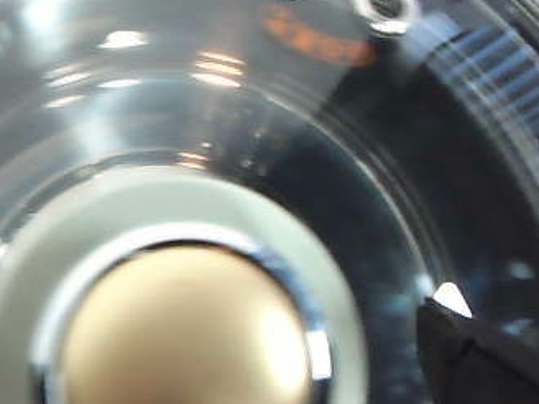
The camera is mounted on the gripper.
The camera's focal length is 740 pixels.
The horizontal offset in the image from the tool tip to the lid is 0.019 metres to the left.
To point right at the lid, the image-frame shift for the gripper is up.
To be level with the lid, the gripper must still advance 0.110 metres.
